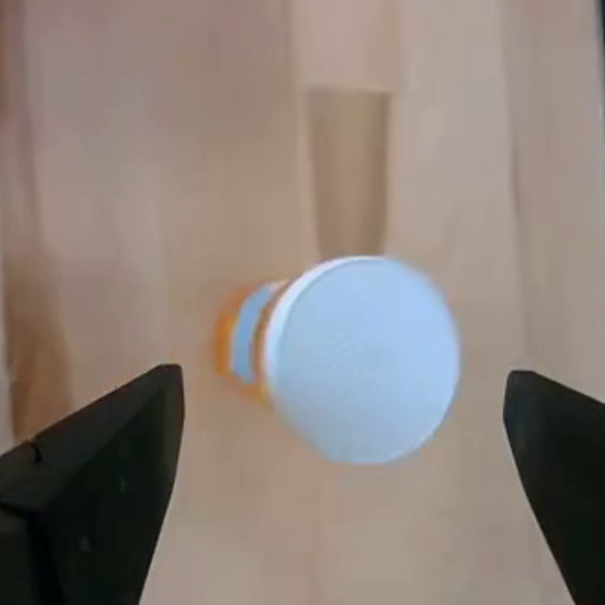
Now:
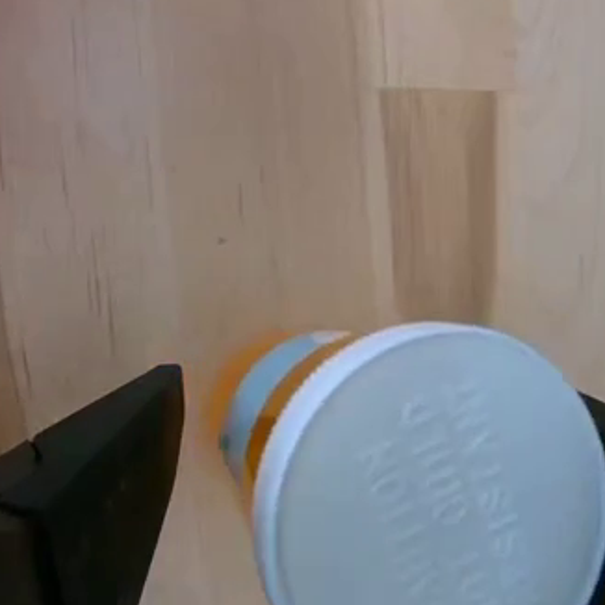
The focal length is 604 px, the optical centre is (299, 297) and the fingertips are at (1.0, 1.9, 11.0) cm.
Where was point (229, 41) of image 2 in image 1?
[200, 50]
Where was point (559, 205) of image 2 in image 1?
[434, 177]
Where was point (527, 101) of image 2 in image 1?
[413, 99]
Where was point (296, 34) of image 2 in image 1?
[248, 46]
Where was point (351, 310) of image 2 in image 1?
[286, 259]
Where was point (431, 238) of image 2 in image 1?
[342, 204]
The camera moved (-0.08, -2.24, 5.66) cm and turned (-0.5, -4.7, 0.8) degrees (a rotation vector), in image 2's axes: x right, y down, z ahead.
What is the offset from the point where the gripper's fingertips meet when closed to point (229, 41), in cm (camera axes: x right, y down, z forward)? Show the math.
Same point in image 1: (200, 50)
Lens distortion: small
Corrected for the turn = (200, 50) rotated by (0.5, 4.7, -0.8) degrees = (247, 47)
Parallax in x = 247 - 229 = 18 px
Pixels from centre = 247 - 299 = -52 px
Depth = (focal length · move right - pixels from centre · move ahead) / parallax = (604 · (-0.08) - (-52) · 5.66) / 18 = (-48.32 - (-294.32)) / 18 = 246 / 18 = 13.7 cm
Right of the camera = (x - centre x) · depth / focal length = (229 - 299) · 13.7 / 604 = -1.6 cm
Down from the camera = (y - centre y) · depth / focal length = (41 - 297) · 13.7 / 604 = -5.8 cm
Offset = (right, down, depth) - fingertips = (-1.6, -5.8, 13.7) - (1.0, 1.9, 11.0) = (-2.6, -7.7, 2.7) cm
Would closing now pinch that exact spot? no
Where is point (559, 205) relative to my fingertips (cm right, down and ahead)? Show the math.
Same point in image 1: (434, 177)
Lens distortion: small
Corrected for the turn = (434, 177) rotated by (0.5, 4.7, -0.8) degrees = (486, 167)
Parallax in x = 486 - 559 = -73 px
Pixels from centre = 486 - 299 = 187 px
Depth = (focal length · move right - pixels from centre · move ahead) / parallax = (604 · (-0.08) - 187 · 5.66) / (-73) = (-48.32 - 1058.42) / (-73) = -1106.74 / (-73) = 15.2 cm
Right of the camera = (x - centre x) · depth / focal length = (559 - 299) · 15.2 / 604 = 6.5 cm
Down from the camera = (y - centre y) · depth / focal length = (205 - 297) · 15.2 / 604 = -2.3 cm
Offset = (right, down, depth) - fingertips = (6.5, -2.3, 15.2) - (1.0, 1.9, 11.0) = (5.5, -4.2, 4.2) cm
Would closing now pinch that exact spot? no
